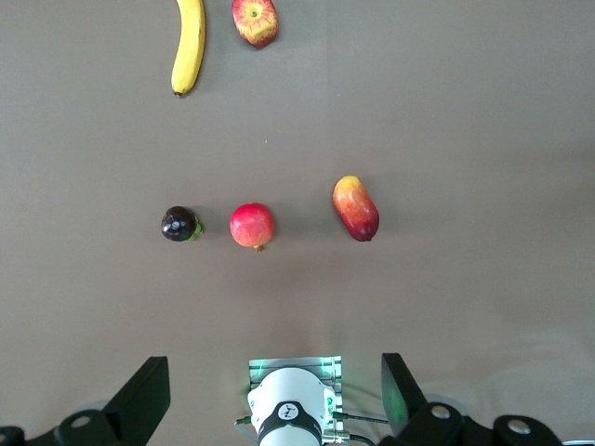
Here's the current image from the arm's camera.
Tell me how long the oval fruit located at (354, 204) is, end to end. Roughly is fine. 115 mm
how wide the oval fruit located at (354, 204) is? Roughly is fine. 59 mm
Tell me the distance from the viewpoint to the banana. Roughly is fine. 554 mm
